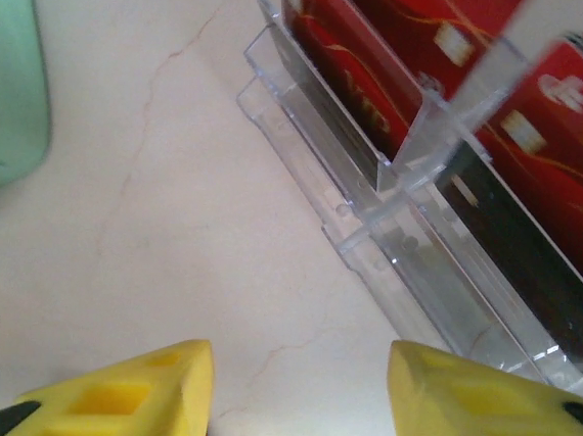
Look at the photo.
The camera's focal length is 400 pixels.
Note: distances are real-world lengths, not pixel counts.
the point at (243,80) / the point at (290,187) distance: 7.6 centimeters
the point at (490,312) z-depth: 19.5 centimeters
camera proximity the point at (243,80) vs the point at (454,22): the point at (454,22)
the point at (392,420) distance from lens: 21.8 centimeters
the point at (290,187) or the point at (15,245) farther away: the point at (15,245)
